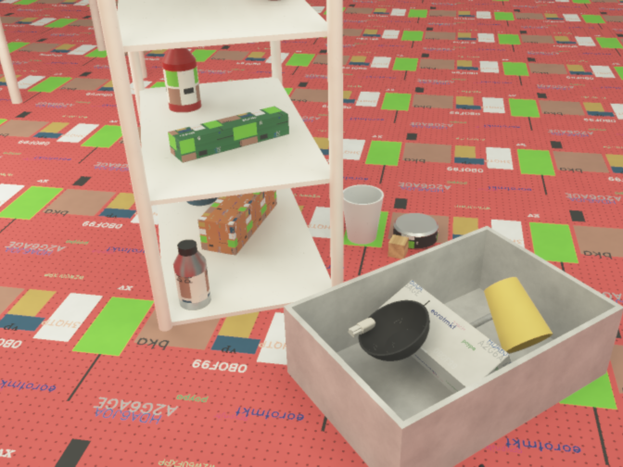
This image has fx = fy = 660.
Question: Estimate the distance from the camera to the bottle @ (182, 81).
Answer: 1208 mm.

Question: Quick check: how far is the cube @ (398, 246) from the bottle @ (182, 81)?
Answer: 491 mm.

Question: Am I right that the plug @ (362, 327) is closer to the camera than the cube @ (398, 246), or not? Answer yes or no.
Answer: Yes.

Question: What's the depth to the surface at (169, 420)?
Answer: 896 mm.

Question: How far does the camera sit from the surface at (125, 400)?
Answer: 930 mm.

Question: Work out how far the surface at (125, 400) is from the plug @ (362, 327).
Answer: 343 mm.

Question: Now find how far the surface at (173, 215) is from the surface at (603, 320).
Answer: 840 mm.

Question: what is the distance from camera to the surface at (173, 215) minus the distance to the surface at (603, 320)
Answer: 495 mm.

